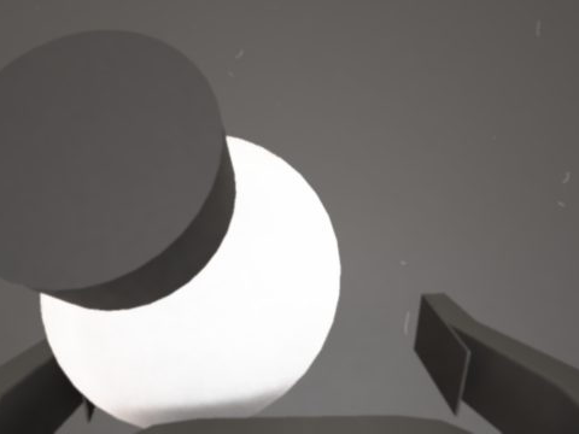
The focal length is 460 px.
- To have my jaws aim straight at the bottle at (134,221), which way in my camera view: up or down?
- up
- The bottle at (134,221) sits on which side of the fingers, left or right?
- left
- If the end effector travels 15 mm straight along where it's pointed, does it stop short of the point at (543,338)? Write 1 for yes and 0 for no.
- 1
